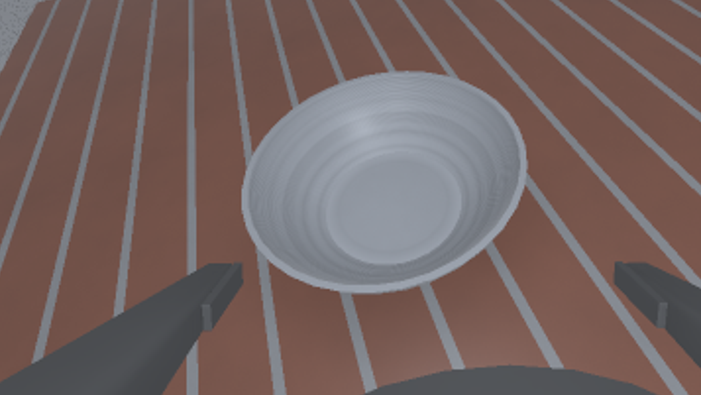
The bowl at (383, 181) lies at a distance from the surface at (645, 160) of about 14.3cm.
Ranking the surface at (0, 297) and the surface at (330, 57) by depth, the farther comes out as the surface at (330, 57).
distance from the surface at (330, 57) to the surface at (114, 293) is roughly 20.9cm
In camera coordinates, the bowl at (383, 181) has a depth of 26.4cm.
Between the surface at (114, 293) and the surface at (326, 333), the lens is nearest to the surface at (326, 333).
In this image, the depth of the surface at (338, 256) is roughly 23.7cm.
